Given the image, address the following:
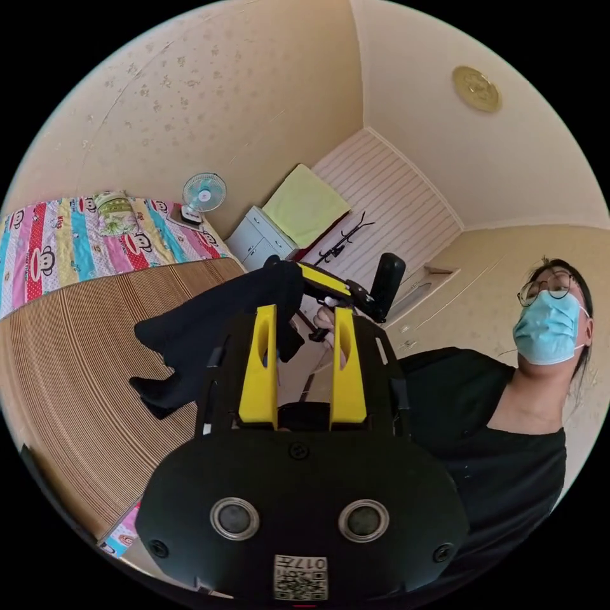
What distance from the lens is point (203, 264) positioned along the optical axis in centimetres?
88.3

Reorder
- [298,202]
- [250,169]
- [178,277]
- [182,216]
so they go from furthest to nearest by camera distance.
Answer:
[298,202]
[250,169]
[182,216]
[178,277]

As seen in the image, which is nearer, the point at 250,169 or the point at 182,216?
the point at 182,216

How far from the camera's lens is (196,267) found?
828mm

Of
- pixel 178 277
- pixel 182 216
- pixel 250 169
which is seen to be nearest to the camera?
pixel 178 277

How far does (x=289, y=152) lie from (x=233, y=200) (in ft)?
2.451

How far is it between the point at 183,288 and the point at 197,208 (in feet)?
2.241

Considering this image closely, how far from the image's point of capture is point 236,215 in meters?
1.687

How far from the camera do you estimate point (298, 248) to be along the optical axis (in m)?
1.842

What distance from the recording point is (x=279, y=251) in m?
1.784

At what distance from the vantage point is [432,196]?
66.77 inches

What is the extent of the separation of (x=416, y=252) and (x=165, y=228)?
2.477m

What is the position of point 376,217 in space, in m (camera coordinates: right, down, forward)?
(0.812, -1.126, 1.905)

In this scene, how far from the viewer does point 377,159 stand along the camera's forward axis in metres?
1.686

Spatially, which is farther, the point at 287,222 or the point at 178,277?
the point at 287,222

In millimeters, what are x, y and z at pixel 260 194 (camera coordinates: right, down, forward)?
(-537, -1286, 1687)

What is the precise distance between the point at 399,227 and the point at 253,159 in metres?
1.761

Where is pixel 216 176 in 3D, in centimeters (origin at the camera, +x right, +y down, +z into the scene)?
(-58.0, -83.3, 83.7)

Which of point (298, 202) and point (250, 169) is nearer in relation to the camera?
point (250, 169)

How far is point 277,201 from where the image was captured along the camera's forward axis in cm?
178.2

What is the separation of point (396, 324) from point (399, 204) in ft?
5.013

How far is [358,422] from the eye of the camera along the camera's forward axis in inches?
2.36
